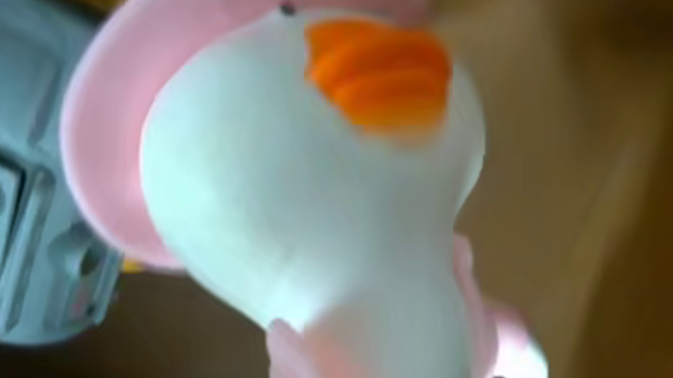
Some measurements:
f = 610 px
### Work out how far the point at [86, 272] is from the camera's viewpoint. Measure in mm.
138 millimetres

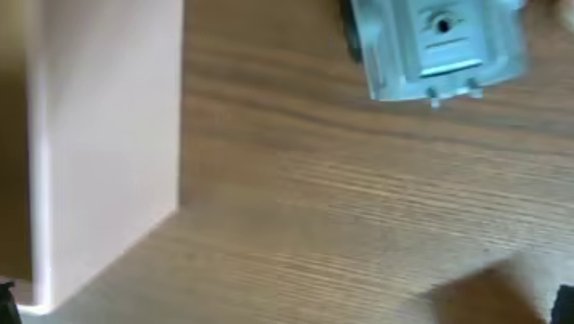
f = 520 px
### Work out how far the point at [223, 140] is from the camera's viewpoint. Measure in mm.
247 millimetres

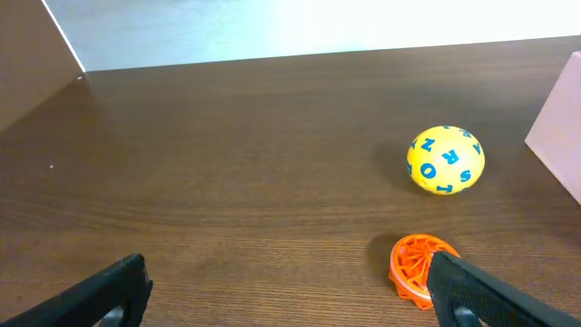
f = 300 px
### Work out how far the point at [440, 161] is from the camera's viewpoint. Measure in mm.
256 millimetres

